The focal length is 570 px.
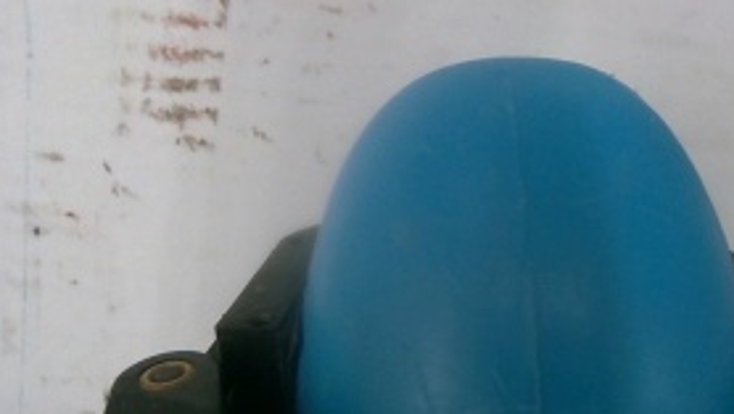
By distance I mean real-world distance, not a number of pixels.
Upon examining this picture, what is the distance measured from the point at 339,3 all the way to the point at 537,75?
0.15 metres

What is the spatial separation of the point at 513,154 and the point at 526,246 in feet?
0.05

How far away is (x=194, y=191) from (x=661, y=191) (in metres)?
0.20

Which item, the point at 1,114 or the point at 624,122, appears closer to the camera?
the point at 624,122

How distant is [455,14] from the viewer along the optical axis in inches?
8.46

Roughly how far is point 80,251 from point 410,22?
167 mm

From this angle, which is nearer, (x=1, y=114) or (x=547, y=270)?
(x=547, y=270)

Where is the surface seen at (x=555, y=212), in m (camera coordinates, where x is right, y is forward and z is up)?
(0.025, 0.073, -0.001)

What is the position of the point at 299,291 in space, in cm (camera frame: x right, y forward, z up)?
(-1.0, 8.7, -1.3)

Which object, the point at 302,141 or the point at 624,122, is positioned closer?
the point at 624,122

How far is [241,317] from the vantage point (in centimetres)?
7.9

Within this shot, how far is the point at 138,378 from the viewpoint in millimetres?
73

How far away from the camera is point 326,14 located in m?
0.22

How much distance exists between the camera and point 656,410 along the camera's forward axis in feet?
0.20

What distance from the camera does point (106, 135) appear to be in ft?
0.81

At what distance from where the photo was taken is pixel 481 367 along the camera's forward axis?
6.4 cm

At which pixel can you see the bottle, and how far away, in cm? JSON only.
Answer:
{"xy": [526, 307], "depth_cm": 6.7}

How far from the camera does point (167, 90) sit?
23.8 centimetres
